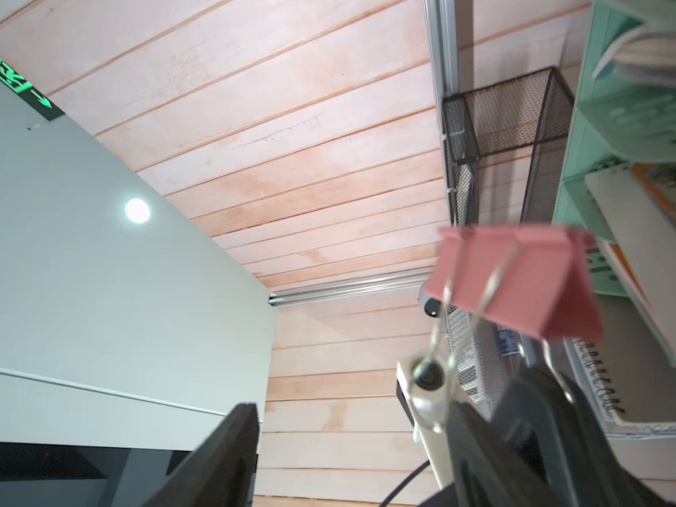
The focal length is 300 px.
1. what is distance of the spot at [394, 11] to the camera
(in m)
0.354 m
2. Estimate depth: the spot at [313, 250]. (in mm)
773 mm
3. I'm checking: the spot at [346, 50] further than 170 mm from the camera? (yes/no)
Yes
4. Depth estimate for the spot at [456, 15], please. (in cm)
34.6 cm
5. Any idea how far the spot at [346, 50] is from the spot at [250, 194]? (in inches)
13.0 in
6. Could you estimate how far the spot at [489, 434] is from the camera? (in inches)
2.9 in
